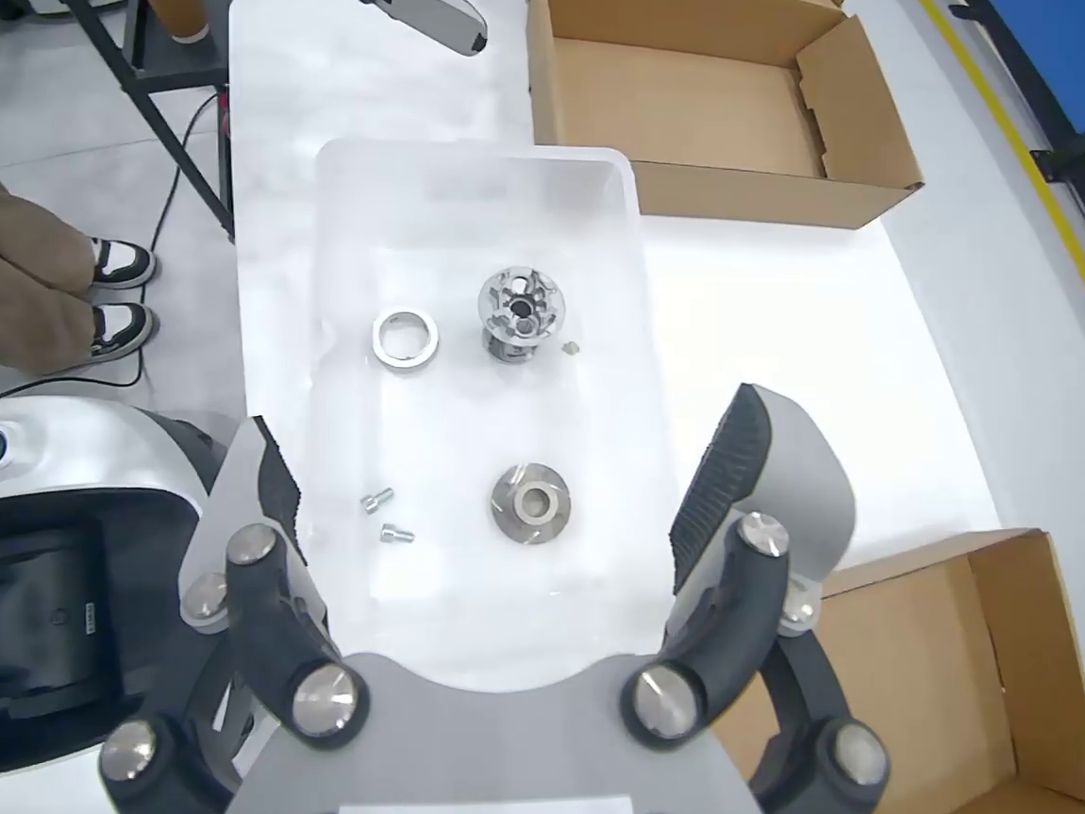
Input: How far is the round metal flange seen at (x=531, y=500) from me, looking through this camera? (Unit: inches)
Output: 12.4 in
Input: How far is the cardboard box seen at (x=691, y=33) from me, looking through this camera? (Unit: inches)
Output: 17.7 in
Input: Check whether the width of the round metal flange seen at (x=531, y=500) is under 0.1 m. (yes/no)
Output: yes
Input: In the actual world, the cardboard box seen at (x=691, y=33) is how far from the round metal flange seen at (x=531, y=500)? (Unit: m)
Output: 0.484 m
